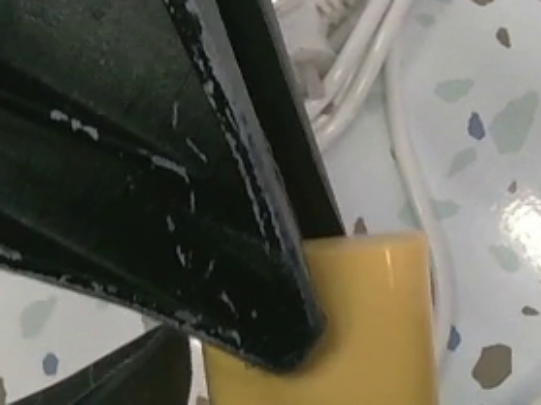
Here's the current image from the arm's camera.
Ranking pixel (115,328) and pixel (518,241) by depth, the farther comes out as pixel (115,328).
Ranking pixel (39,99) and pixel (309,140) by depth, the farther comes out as pixel (309,140).
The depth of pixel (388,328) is 13cm.
